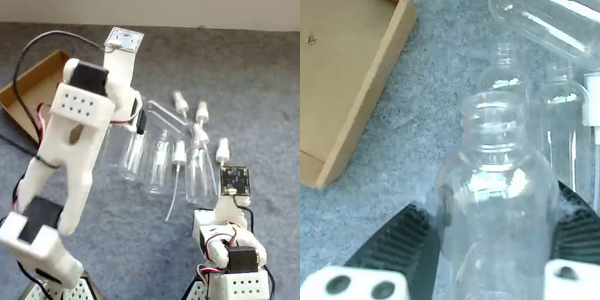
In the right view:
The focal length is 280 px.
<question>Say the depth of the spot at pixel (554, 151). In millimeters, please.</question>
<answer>235 millimeters</answer>
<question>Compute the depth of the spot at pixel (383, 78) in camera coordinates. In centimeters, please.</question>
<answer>21.8 centimeters</answer>
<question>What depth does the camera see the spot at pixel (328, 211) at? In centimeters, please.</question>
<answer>26.8 centimeters</answer>
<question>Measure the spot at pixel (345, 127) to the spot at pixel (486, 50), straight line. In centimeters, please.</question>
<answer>12.2 centimeters</answer>
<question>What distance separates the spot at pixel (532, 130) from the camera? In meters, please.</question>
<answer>0.233 meters</answer>
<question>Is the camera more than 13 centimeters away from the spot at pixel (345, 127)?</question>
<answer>yes</answer>
